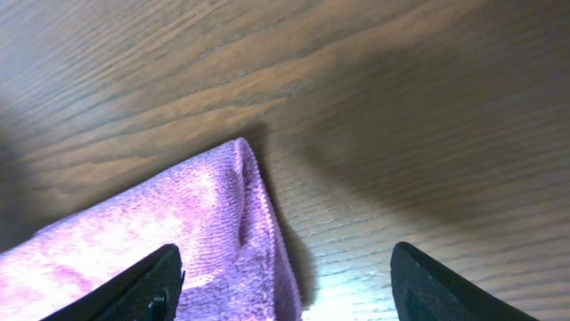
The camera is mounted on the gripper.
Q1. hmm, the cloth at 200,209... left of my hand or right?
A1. left

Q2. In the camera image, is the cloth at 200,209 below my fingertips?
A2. no

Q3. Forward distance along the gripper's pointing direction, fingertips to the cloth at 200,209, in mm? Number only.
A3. 65

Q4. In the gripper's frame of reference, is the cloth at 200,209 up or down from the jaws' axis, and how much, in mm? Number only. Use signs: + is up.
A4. -23

